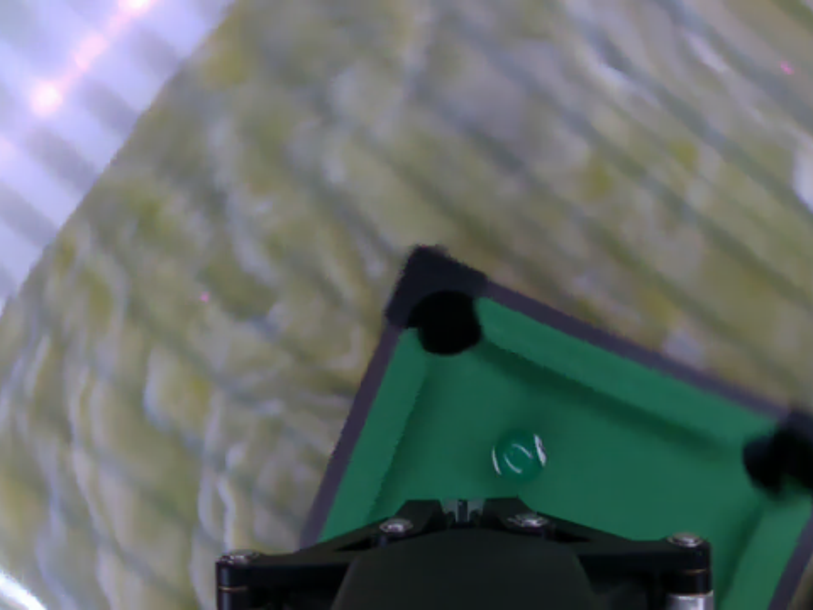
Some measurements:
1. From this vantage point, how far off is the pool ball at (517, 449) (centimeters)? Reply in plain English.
Looking through the camera, the pool ball at (517, 449) is about 38.3cm away.
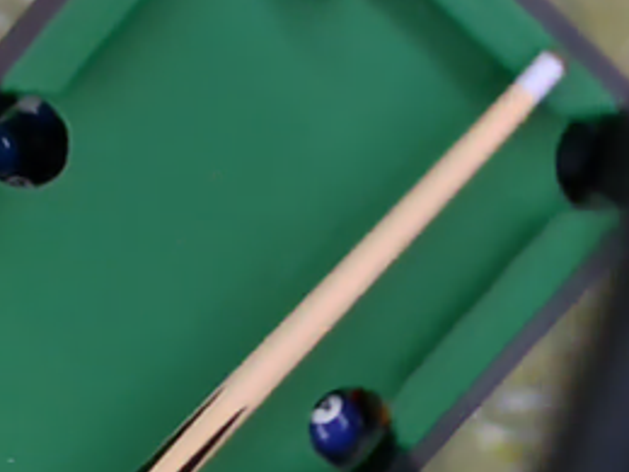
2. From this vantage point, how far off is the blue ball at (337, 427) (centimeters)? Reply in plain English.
Looking through the camera, the blue ball at (337, 427) is about 45.4cm away.
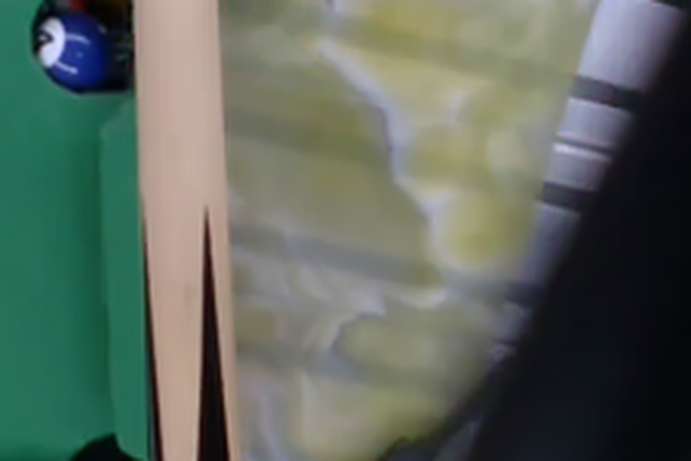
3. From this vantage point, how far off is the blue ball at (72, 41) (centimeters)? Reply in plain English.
Looking through the camera, the blue ball at (72, 41) is about 42.2cm away.
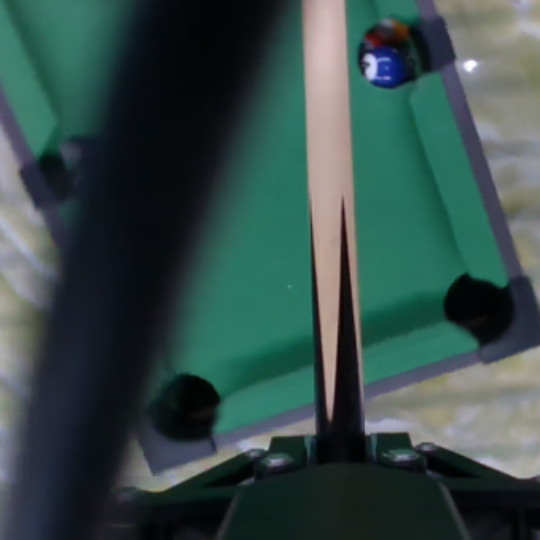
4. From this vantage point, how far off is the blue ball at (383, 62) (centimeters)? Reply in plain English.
Looking through the camera, the blue ball at (383, 62) is about 39.4cm away.
